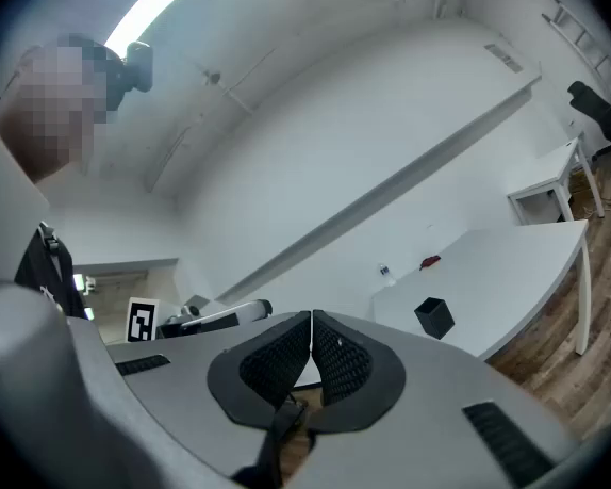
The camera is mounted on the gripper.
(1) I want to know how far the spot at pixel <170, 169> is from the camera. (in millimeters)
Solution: 1320
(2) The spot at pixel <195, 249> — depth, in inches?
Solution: 57.2
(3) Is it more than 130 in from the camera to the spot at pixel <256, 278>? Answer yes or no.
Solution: no
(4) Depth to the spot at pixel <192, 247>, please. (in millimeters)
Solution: 1471
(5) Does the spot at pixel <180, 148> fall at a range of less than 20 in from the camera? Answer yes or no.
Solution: no
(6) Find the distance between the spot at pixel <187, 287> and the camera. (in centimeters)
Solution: 144.6
